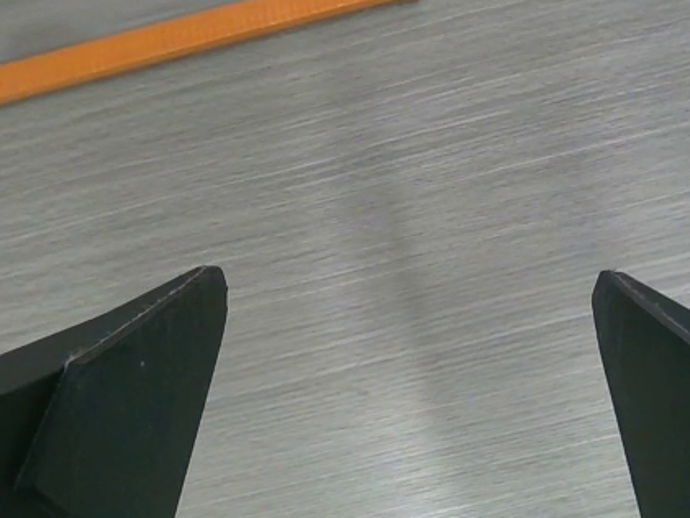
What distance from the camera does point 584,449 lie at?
0.331 metres

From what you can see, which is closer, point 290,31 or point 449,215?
point 449,215

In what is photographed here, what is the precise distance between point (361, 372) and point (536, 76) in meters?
0.194

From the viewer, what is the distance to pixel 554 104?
35.0cm

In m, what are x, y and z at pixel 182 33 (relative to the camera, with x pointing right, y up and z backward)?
(-0.093, 0.130, -0.373)

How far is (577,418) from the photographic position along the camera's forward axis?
0.333 metres

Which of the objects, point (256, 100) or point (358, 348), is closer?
point (358, 348)

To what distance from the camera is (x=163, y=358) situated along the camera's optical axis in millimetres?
121

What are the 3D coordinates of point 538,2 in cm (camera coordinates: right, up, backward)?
(11.3, 15.1, -35.6)

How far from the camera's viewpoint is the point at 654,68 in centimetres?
34.1

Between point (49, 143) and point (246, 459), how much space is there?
0.725 feet

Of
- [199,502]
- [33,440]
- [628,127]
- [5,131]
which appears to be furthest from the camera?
[5,131]

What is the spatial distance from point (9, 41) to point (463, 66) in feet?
0.926

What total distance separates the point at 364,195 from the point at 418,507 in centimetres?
17.0

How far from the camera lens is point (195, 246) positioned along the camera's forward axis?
380 mm

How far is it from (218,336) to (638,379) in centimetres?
9.2

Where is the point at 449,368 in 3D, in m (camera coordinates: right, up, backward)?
(0.057, -0.058, -0.348)

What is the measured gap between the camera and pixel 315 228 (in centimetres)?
36.8

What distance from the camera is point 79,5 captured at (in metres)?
0.406

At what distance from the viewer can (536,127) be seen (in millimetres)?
350

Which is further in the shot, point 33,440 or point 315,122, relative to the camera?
point 315,122

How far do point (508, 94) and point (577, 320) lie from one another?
0.133 metres

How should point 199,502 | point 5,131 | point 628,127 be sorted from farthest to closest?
point 5,131 → point 199,502 → point 628,127
